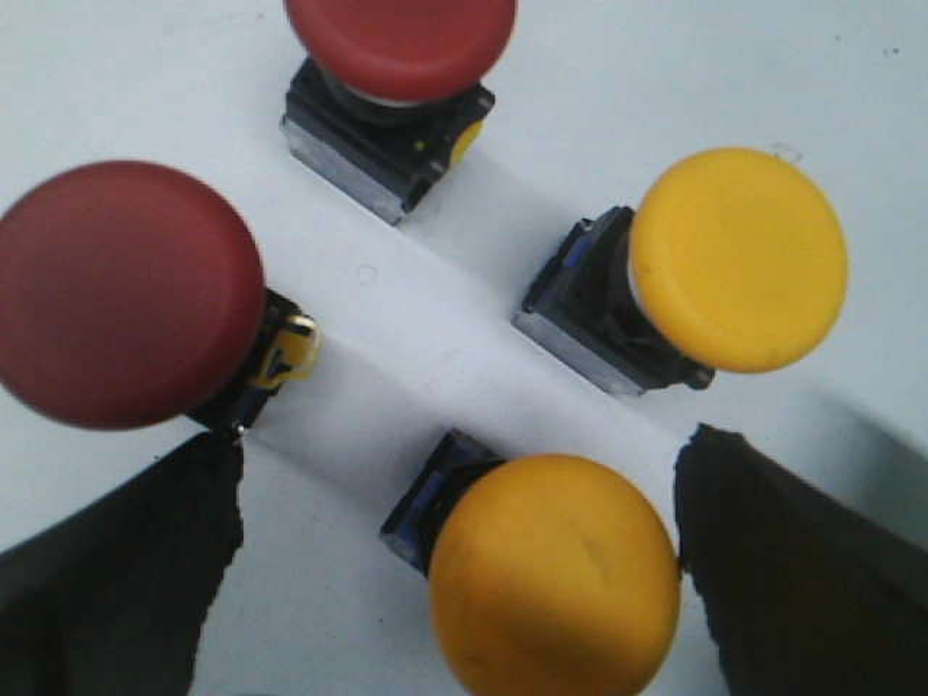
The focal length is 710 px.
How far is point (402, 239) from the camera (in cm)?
18.6
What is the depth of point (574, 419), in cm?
18.8
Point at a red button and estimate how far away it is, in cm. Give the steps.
Pixel: (134, 279)
Opposite edges: (132, 163), (132, 427)
Size in pixels = 427 − 163 = 264 px
Actual size ≈ 3.7 cm
Depth = focal length × actual size ÷ size in pixels = 710 × 3.7 ÷ 264 = 10.0 cm
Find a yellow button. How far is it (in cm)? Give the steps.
Pixel: (740, 254)
Opposite edges: (659, 180), (820, 341)
Size in pixels = √((820 − 659)² + (341 − 180)²) = 228 px
Actual size ≈ 3.8 cm
Depth = focal length × actual size ÷ size in pixels = 710 × 3.8 ÷ 228 = 11.8 cm
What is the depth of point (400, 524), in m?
0.16
